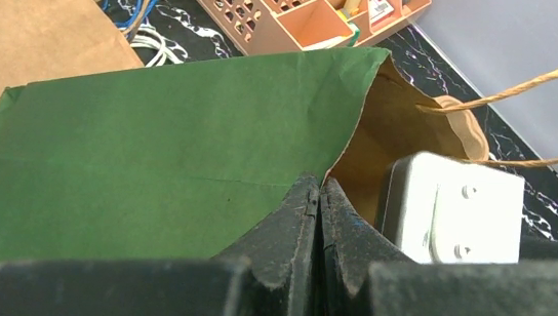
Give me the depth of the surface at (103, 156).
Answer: 21.9 centimeters.
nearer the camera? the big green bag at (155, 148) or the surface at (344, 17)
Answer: The big green bag at (155, 148).
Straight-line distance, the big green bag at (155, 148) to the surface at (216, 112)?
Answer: 3.5 centimeters.
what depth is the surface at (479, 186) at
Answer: 14.2 centimeters.
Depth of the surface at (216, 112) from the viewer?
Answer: 18.8 centimeters.
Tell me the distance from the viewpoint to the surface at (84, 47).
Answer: 43.8 centimeters.
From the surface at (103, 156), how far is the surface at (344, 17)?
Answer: 43.4 centimeters.
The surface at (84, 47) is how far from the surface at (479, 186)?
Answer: 40.5 centimeters.
